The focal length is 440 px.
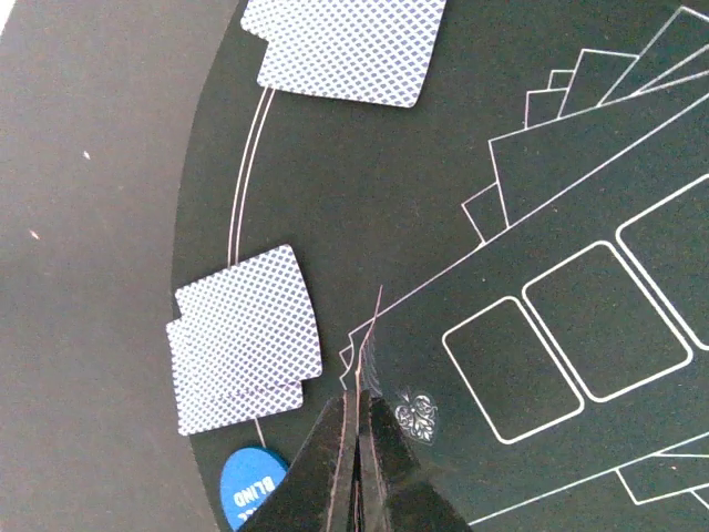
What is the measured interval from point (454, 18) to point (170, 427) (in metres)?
0.252

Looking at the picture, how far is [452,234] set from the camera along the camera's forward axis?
6.69 inches

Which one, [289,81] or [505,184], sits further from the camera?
[289,81]

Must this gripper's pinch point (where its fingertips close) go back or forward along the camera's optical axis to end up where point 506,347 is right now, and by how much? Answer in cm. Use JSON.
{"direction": "forward", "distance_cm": 6.3}

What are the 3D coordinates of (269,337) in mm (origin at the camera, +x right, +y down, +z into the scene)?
(-41, 33, 209)

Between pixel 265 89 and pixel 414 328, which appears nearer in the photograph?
pixel 414 328

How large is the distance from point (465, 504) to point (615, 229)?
114 mm

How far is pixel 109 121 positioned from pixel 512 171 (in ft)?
0.860

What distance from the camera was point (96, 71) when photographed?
29.5cm

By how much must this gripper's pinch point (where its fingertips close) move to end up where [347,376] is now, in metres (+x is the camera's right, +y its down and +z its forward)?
(-0.004, 0.014, 0.095)

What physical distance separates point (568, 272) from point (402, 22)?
121 mm

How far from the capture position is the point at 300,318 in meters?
0.200

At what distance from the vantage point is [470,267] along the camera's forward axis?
6.55 inches

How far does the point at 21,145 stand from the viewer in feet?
1.134

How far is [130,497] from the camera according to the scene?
0.264m

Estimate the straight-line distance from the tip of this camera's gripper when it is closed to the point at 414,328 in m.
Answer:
0.084

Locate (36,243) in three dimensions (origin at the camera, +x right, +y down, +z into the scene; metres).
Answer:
(-0.244, -0.020, 0.329)

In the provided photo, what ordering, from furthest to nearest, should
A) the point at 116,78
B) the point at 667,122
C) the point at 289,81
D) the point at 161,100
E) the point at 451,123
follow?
the point at 116,78 → the point at 161,100 → the point at 289,81 → the point at 451,123 → the point at 667,122

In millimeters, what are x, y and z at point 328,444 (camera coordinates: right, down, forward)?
(-4, 29, 71)

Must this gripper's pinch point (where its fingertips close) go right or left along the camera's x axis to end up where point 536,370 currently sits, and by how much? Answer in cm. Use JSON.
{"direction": "right", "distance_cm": 6.3}

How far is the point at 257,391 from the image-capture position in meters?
0.209

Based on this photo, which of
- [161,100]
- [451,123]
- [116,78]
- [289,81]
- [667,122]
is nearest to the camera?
[667,122]

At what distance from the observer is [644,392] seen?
13.8 cm

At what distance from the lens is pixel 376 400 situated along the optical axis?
0.293 ft

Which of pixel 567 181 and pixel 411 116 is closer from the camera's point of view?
pixel 567 181

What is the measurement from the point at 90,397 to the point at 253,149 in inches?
8.01

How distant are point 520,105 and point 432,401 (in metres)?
0.117
